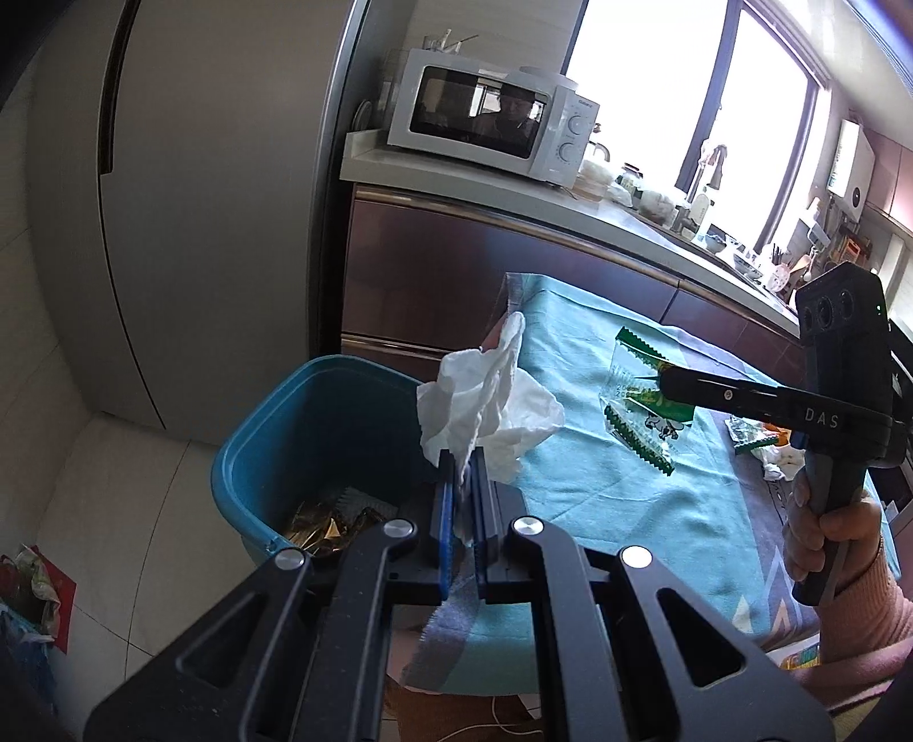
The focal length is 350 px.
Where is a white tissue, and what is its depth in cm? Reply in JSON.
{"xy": [486, 403], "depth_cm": 12.9}
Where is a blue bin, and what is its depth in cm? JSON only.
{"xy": [340, 423], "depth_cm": 36.0}
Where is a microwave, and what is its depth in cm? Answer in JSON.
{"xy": [518, 122], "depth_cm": 62.7}
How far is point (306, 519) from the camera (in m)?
0.334
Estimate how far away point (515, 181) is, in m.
0.667
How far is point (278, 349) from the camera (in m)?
0.633
